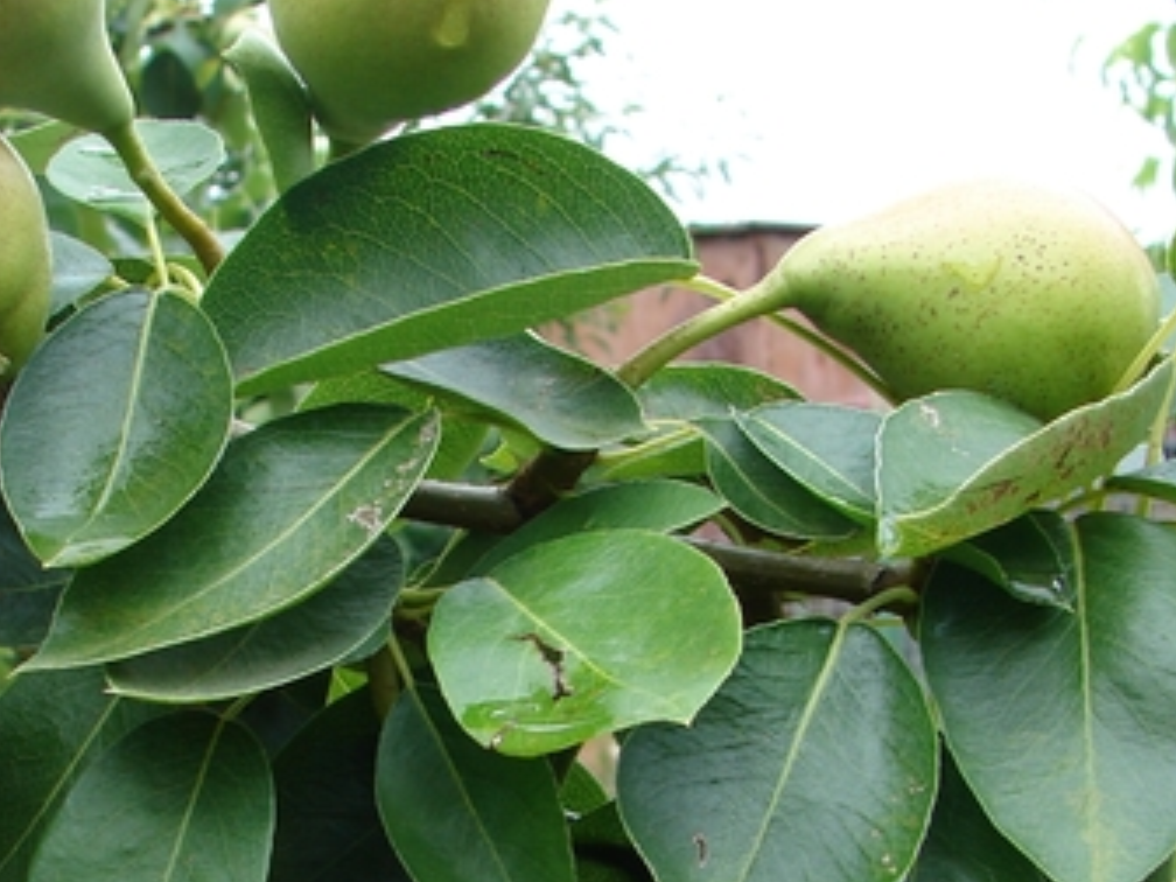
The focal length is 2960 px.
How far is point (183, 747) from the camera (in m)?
0.483
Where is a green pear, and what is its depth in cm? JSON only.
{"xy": [981, 295], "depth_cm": 49.7}
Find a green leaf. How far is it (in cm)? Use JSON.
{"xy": [435, 253], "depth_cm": 47.1}
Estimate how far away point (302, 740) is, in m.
0.513
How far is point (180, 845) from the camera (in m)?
0.467
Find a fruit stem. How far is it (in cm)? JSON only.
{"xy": [166, 197], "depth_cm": 51.1}
